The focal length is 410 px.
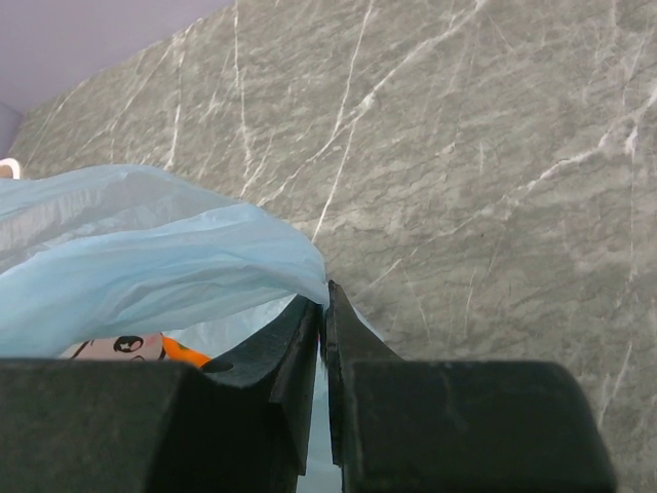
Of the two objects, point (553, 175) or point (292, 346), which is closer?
point (292, 346)

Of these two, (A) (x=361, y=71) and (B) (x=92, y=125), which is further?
(B) (x=92, y=125)

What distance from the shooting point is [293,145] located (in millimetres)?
408

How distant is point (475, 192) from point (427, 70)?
0.138m

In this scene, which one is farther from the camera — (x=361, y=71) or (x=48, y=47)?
(x=48, y=47)

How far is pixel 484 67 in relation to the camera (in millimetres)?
340

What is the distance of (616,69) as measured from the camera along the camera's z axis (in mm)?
287

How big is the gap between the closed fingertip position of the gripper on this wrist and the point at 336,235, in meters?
0.196

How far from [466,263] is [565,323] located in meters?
0.071

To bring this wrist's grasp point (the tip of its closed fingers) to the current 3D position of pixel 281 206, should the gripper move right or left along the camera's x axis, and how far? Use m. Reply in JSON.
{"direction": "left", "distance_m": 0.047}

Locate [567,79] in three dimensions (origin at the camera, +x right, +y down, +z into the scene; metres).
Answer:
(0.174, -0.125, 0.301)

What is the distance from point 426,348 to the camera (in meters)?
0.274

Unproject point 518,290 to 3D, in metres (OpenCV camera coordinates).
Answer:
(0.119, 0.030, 0.262)

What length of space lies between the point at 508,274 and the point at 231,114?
36.2cm

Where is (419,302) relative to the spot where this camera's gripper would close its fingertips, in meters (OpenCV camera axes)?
(0.065, 0.023, 0.139)

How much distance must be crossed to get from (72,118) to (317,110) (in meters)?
0.516

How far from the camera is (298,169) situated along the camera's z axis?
0.392 m

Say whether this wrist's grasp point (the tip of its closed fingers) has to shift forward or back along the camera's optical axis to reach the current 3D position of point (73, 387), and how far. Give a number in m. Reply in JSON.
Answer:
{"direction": "back", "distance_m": 0.117}

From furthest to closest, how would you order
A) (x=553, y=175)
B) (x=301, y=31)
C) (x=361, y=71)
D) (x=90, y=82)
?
(x=90, y=82) > (x=301, y=31) > (x=361, y=71) > (x=553, y=175)

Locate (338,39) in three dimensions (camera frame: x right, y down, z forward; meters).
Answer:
(0.002, -0.225, 0.439)

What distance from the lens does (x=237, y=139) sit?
45.4 cm

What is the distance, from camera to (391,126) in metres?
0.360

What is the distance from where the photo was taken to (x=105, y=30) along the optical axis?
2.078ft

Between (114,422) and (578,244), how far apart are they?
28.3 cm

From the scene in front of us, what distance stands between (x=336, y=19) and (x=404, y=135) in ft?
0.662

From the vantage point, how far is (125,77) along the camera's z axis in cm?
64.7

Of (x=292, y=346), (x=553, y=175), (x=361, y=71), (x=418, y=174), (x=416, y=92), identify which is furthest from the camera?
(x=361, y=71)
